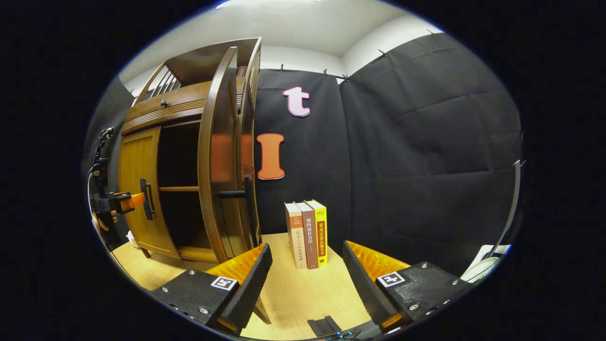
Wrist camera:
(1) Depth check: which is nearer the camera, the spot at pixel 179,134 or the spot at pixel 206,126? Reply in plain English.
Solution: Of the spot at pixel 179,134 and the spot at pixel 206,126, the lower depth value goes to the spot at pixel 206,126.
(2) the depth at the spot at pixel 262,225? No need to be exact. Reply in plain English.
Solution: Looking through the camera, the spot at pixel 262,225 is about 93 cm away.
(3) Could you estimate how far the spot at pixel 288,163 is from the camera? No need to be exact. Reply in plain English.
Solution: Measured from the camera, the spot at pixel 288,163 is 96 cm away.
